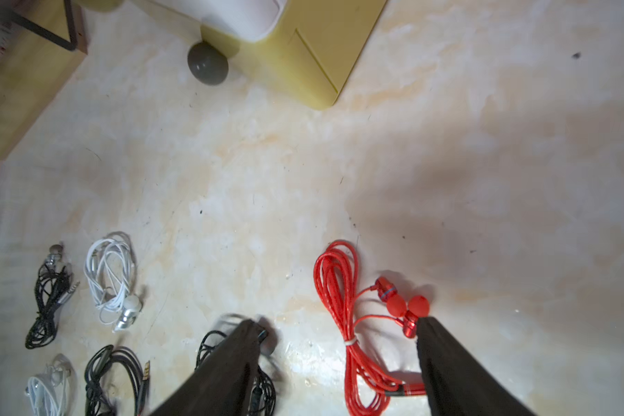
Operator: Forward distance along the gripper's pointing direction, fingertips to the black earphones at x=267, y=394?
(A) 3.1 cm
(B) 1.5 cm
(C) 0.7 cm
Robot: A
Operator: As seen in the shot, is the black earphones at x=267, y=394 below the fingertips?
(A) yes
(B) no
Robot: A
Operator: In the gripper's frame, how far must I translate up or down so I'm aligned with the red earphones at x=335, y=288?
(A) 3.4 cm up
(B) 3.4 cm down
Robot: B
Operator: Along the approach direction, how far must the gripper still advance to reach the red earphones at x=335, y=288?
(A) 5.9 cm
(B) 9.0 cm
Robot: A
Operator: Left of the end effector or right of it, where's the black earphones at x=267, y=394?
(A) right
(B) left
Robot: B
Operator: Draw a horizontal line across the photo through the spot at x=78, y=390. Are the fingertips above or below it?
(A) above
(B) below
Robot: A
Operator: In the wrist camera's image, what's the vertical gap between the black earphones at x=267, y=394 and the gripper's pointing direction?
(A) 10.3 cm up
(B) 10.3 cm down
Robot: B
